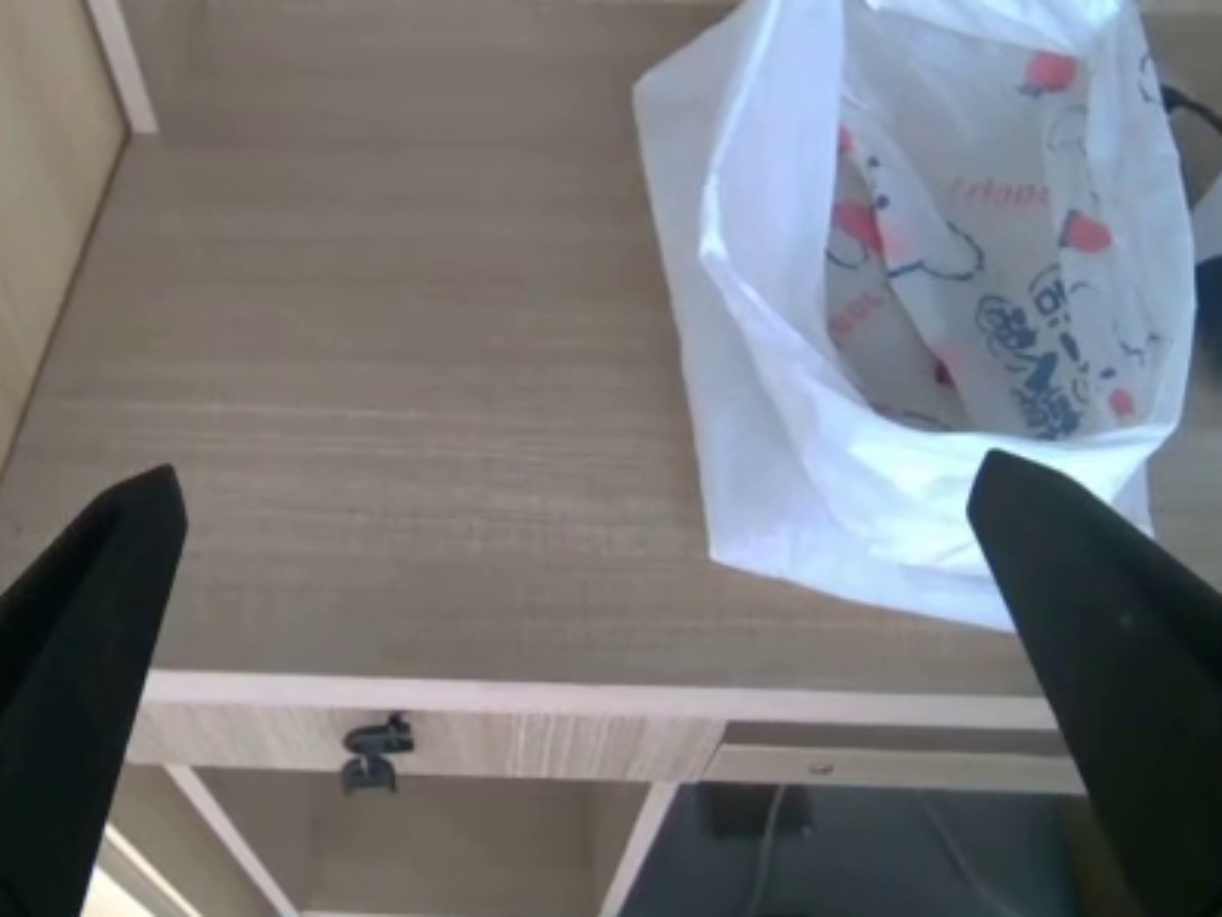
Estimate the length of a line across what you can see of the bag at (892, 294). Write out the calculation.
True size: about 19.2 cm
Edges: (679, 331), (1193, 244)
Apparent size = sqrt((1193 - 679)^2 + (331 - 244)^2) = 521 px
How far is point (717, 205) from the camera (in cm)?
36.3
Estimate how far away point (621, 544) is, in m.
0.411
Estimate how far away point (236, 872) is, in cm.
81.7
